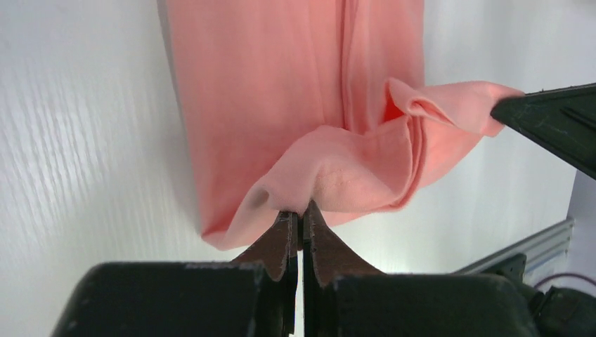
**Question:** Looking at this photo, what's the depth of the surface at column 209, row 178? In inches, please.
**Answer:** The depth is 9 in.

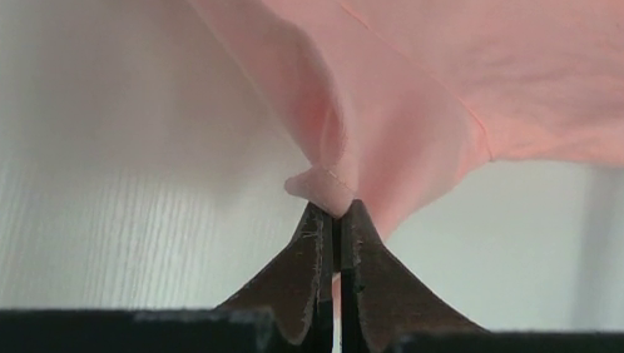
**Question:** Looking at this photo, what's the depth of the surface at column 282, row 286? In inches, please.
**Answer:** The depth is 3 in.

